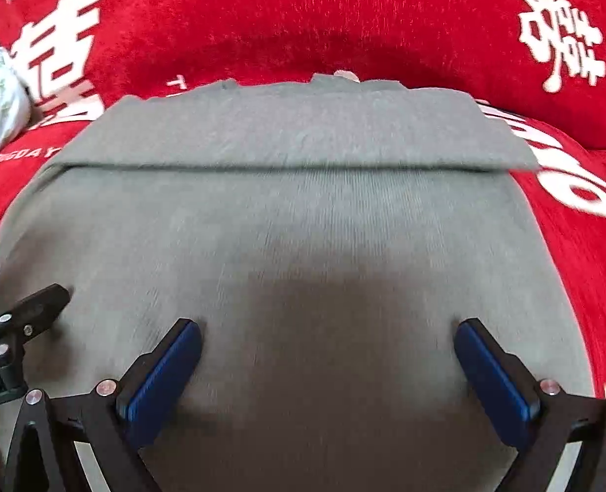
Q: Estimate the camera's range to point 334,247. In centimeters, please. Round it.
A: 14
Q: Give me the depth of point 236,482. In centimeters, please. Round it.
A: 8
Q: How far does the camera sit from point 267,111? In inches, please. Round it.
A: 9
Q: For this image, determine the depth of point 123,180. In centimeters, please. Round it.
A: 19
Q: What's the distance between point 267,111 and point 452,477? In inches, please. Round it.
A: 10
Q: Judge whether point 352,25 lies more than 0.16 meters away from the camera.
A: yes
